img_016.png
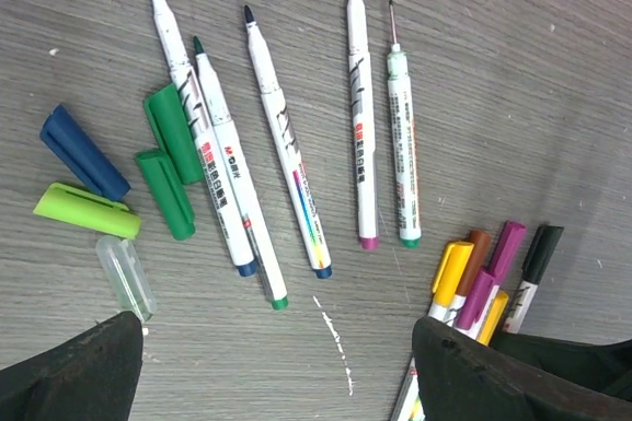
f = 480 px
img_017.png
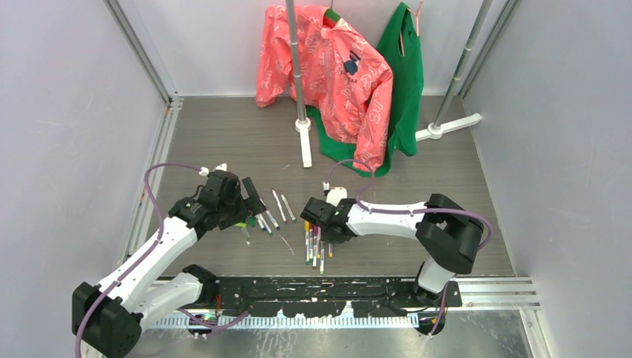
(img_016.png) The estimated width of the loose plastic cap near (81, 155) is 0.6 inches.
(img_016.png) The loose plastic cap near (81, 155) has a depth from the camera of 7.4 inches.
